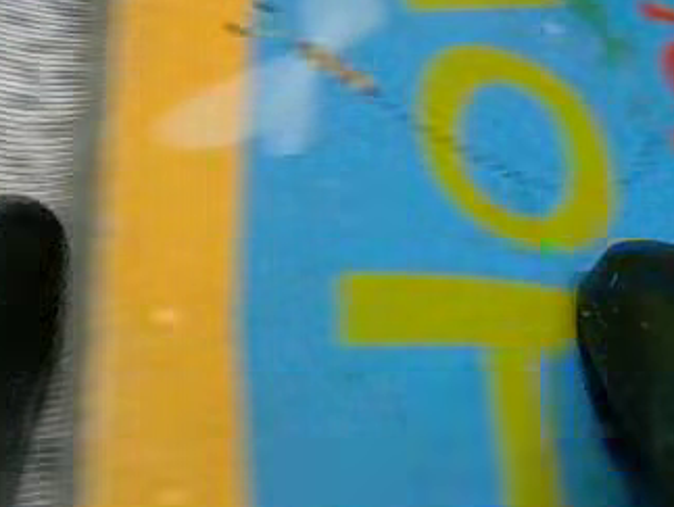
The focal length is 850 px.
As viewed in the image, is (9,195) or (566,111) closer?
(9,195)

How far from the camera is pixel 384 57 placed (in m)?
0.10

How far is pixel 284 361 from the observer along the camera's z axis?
0.280 ft

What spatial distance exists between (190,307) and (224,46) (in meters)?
0.03

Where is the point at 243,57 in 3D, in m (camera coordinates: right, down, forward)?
(-0.011, -0.023, 0.096)

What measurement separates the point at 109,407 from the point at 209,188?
25mm

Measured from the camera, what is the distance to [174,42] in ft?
0.30

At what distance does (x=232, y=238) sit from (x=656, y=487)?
5.1cm

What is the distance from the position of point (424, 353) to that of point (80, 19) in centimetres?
5.9

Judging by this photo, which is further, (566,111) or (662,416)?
(566,111)

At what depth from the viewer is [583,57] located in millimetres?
123

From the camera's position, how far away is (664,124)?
12.6 cm

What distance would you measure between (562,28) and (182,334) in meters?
0.07

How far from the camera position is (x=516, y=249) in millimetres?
105

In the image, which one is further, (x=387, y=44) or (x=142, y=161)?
(x=387, y=44)

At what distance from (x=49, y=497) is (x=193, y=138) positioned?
0.04 m

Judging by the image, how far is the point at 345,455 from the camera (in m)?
0.09

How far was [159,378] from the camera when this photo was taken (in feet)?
0.26

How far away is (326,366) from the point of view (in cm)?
8.7

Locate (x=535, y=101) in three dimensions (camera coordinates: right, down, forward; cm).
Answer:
(2.6, -2.1, 11.5)

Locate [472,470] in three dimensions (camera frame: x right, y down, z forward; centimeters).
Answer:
(1.4, 2.3, 9.1)
